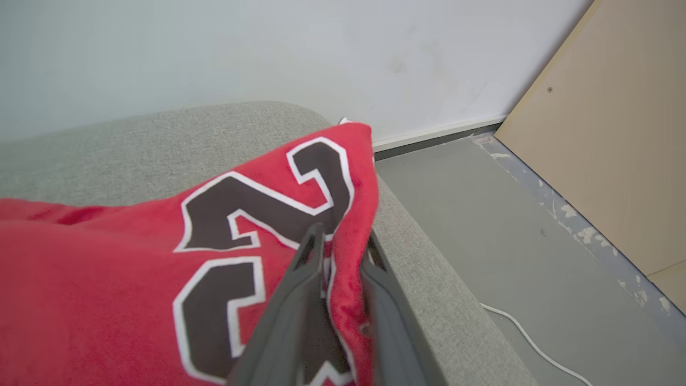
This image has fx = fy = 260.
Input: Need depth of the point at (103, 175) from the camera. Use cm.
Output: 17.3 centimeters
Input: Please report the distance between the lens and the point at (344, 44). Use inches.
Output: 15.1 inches
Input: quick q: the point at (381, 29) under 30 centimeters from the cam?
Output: no
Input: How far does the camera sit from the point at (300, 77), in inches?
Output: 15.5 inches
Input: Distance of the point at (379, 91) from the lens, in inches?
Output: 18.8 inches
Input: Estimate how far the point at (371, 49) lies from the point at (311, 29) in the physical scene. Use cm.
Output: 10.6 centimeters
